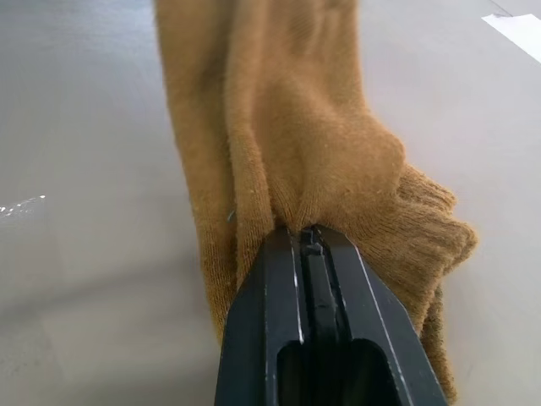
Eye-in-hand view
Which is farther from the spot the photo was taken from, the spot at pixel column 213, row 238 or the spot at pixel column 305, row 368? Answer: spot at pixel column 213, row 238
depth from camera for the spot at pixel column 203, row 39
(in mm) A rough figure will do. Answer: 109
what depth is the spot at pixel column 308, row 96 at
(in mm) A rough figure will do. Answer: 109
Calculate the distance from the spot at pixel column 308, row 96 to the spot at pixel column 203, row 39. (in mm) A rough figure will do. Answer: 40
Guess how far the spot at pixel column 49, row 381 is from the lens. (in mm) A rough figure will do. Answer: 79
Find out if the spot at pixel column 32, row 328 is farther than 52 millimeters from the camera Answer: yep
For this image, determine the depth of the spot at pixel column 289, row 290. (in mm) A rough figure will do. Answer: 65
If you stretched a string from the spot at pixel column 213, row 238 straight to the spot at pixel column 49, row 381, how long would it be (mm)? A rough figure will do. Answer: 52
